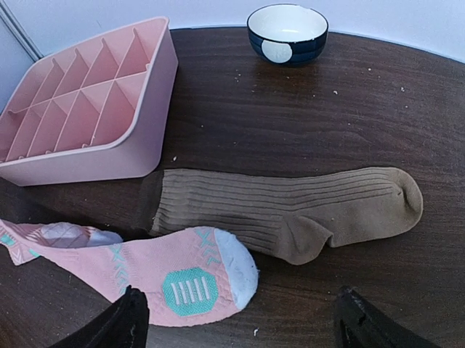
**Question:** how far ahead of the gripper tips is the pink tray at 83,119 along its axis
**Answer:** Approx. 22 cm.

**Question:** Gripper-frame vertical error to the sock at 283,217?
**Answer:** Down by 5 cm.

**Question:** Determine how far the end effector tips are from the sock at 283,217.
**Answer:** Approx. 15 cm.

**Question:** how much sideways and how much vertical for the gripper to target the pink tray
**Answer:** Left by 20 cm; up by 4 cm.

